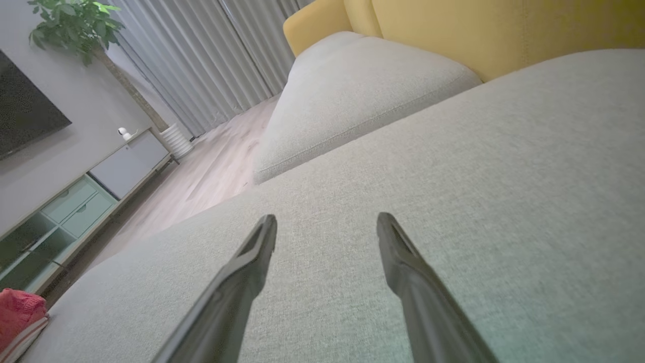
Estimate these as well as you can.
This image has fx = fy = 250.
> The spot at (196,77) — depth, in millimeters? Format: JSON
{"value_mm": 3346}
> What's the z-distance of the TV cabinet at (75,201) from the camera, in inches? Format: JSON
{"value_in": 69.0}
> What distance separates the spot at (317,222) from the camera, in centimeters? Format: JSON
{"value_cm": 24.7}
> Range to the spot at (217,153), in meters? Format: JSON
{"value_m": 2.398}
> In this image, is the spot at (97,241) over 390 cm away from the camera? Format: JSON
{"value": false}
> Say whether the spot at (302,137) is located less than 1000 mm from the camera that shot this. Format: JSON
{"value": true}
